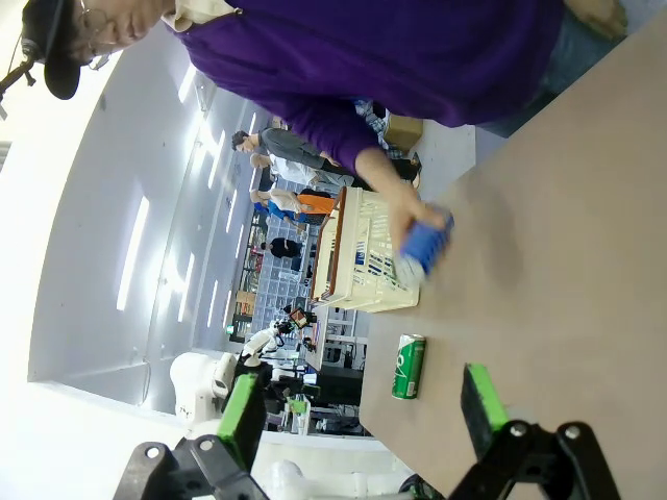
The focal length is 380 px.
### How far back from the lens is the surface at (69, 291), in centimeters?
230.9 centimeters

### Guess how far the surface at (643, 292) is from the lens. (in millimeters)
268 millimeters

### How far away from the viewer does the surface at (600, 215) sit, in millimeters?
339 millimeters

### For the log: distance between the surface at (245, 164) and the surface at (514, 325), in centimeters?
562.0 centimeters

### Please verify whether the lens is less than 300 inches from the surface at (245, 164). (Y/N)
Y

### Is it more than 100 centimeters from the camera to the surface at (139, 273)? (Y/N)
Y

